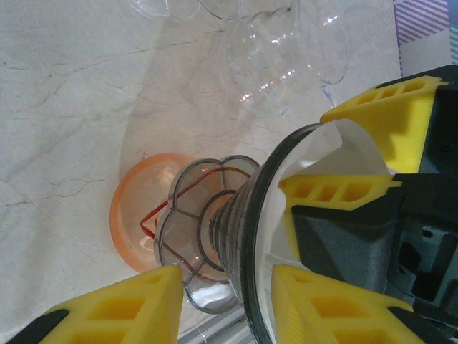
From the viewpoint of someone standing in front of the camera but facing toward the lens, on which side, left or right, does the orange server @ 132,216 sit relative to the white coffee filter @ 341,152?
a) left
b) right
b

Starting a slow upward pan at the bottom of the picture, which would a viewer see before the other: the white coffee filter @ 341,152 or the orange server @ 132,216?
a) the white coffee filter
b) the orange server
b

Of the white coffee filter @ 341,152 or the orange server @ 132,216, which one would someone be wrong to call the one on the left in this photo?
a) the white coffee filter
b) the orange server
a

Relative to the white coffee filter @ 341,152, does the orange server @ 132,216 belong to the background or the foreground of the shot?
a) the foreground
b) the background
b

